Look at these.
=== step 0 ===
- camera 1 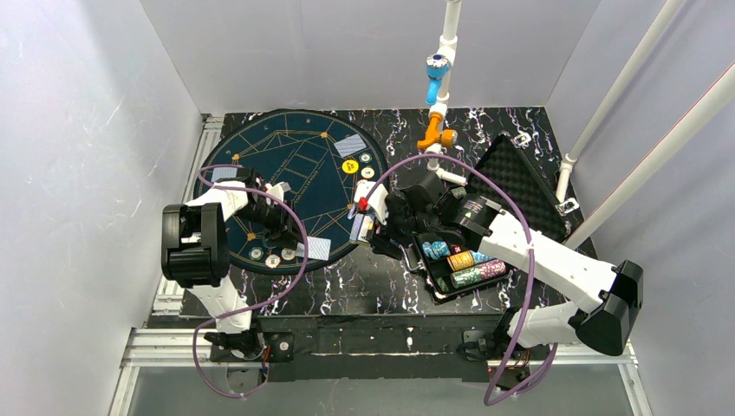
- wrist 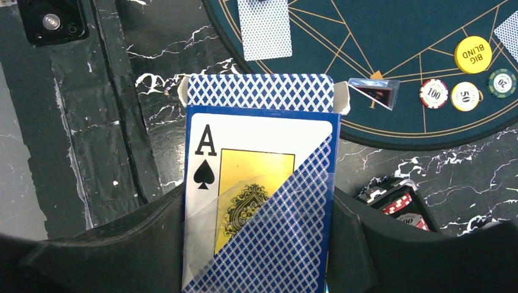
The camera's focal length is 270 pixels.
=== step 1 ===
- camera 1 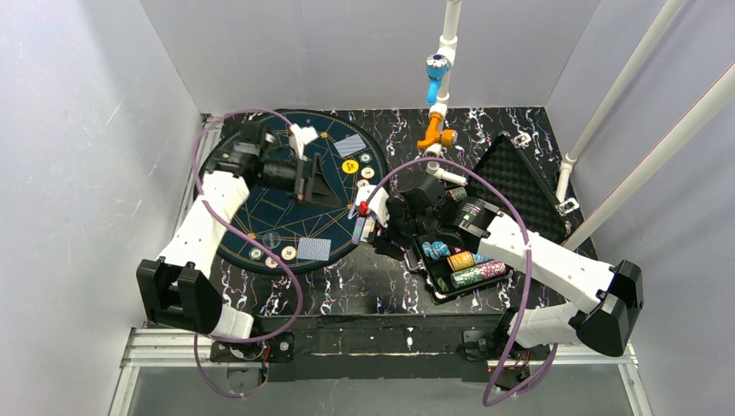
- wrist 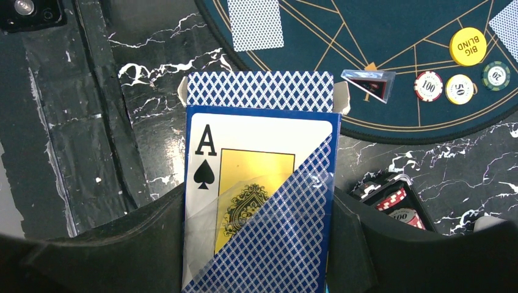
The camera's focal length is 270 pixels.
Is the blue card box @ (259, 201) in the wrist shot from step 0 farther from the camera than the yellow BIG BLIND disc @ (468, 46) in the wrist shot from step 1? No.
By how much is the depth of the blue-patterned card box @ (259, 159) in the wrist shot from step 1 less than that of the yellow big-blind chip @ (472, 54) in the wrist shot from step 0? 25.0 centimeters.
